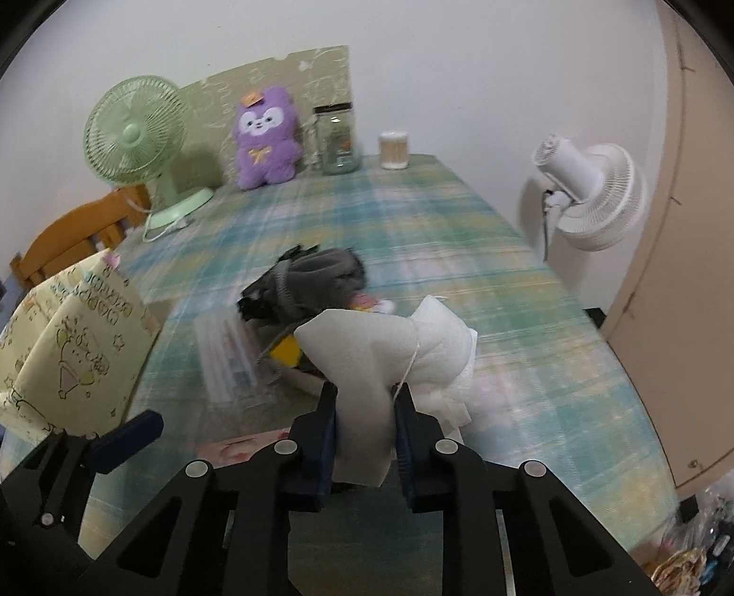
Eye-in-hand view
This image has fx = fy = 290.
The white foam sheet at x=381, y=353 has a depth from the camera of 11 centimeters.
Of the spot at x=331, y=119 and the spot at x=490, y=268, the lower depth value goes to the spot at x=490, y=268.
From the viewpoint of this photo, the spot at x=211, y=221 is 43 centimeters away.
